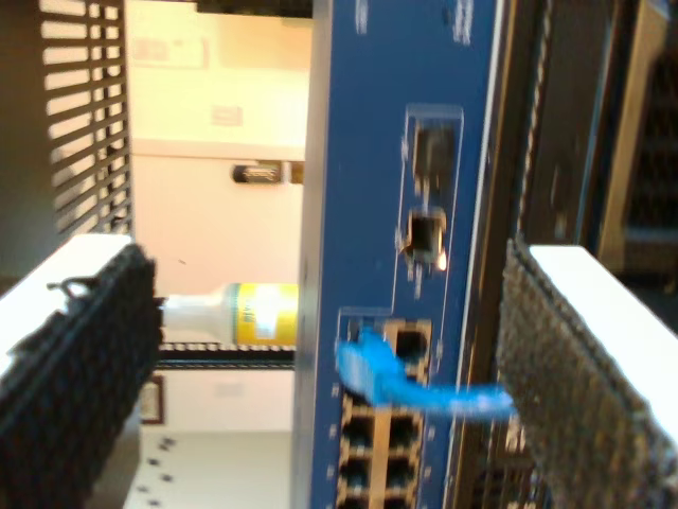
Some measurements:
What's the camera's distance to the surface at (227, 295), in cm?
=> Approximately 67.2 centimetres.
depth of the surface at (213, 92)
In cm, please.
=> Approximately 240.3 centimetres.
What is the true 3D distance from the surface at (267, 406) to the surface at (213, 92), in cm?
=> Approximately 135.0 centimetres.
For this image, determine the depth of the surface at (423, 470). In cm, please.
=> Approximately 20.4 centimetres.
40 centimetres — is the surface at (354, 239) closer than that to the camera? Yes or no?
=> Yes.
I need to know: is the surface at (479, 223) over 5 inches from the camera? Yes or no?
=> Yes.
